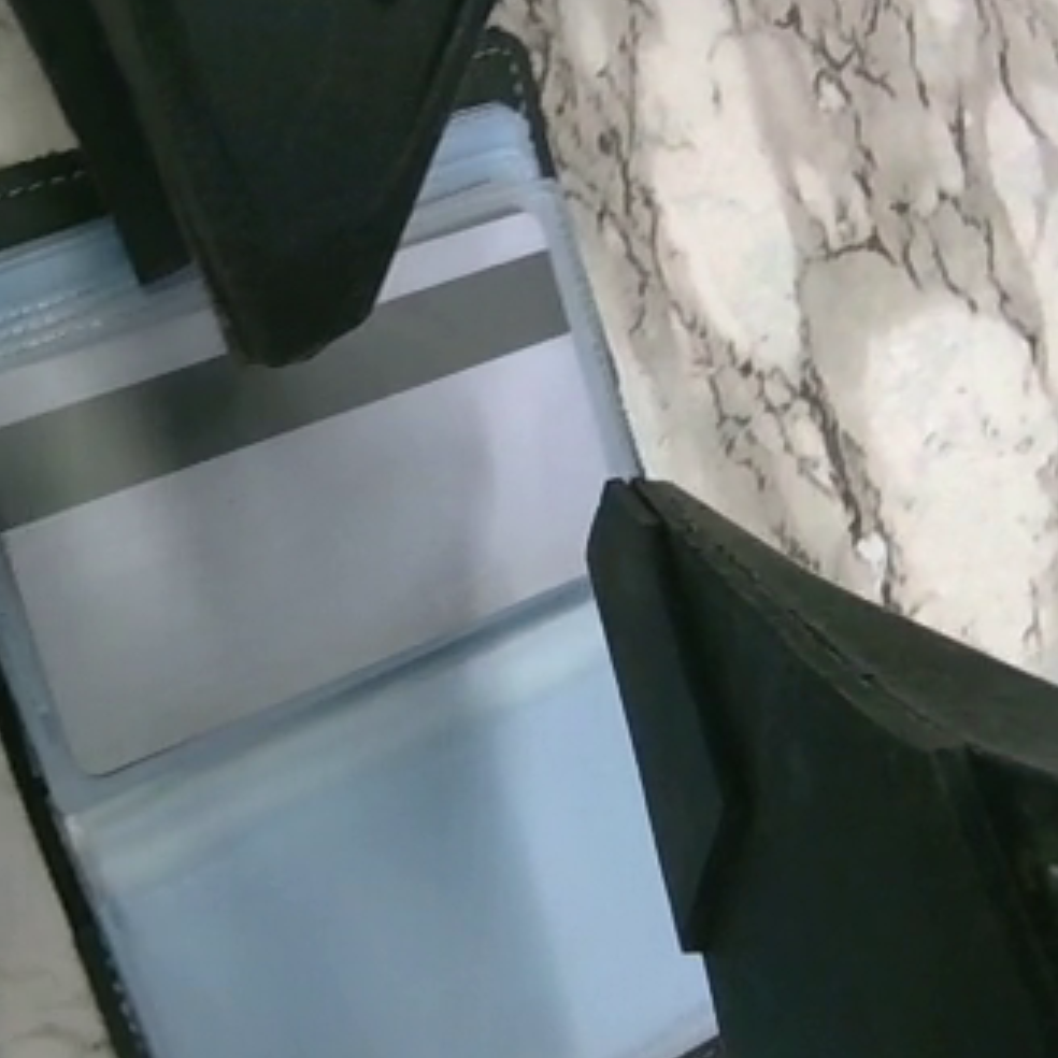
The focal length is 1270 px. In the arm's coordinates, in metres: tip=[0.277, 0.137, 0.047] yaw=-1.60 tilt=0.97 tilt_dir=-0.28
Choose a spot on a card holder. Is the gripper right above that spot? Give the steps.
Card holder: pixel (295, 672)
Spot straight below the gripper: (244, 505)
Gap right in the image: about 0.010 m
Gap up in the image: about -0.025 m
Image right, in the arm's axes = (cos(yaw), sin(yaw)) = (cos(-1.60), sin(-1.60)) = (-0.029, -1.000)
Image up, in the arm's axes = (-sin(yaw), cos(yaw)) = (1.000, -0.029)
Move = gap right * image right + gap up * image up = 0.010 * (-0.029, -1.000) + (-0.025) * (1.000, -0.029) = (-0.025, -0.009) m
New position = tip + move = (0.277, 0.137) + (-0.025, -0.009) = (0.252, 0.128) m
Distance to move = sqrt((-0.025)^2 + (-0.009)^2) = 0.027 m
Lined up (within 0.02 m)? 0.027 >= 0.02, so no
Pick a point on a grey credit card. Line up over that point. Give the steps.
Grey credit card: pixel (230, 537)
Spot straight below the gripper: (244, 505)
Gap right in the image: about -0.002 m
Gap up in the image: about -0.004 m
Image right, in the arm's axes = (cos(yaw), sin(yaw)) = (cos(-1.60), sin(-1.60)) = (-0.029, -1.000)
Image up, in the arm's axes = (-sin(yaw), cos(yaw)) = (1.000, -0.029)
Move = gap right * image right + gap up * image up = -0.002 * (-0.029, -1.000) + (-0.004) * (1.000, -0.029) = (-0.004, 0.002) m
New position = tip + move = (0.277, 0.137) + (-0.004, 0.002) = (0.273, 0.139) m
Distance to move = sqrt((-0.004)^2 + 0.002^2) = 0.004 m
Lined up before the move (within 0.02 m)? 0.004 < 0.02, so yes
